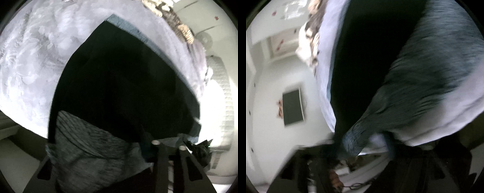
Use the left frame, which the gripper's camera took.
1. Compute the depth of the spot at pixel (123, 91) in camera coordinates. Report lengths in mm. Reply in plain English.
The camera is 200 mm from the spot at pixel (123, 91).
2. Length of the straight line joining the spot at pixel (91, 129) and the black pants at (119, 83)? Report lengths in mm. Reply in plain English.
About 111 mm.
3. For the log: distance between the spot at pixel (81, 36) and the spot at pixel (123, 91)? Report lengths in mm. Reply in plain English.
approx 162 mm
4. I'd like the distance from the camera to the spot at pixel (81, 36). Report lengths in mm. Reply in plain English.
Its depth is about 154 mm.
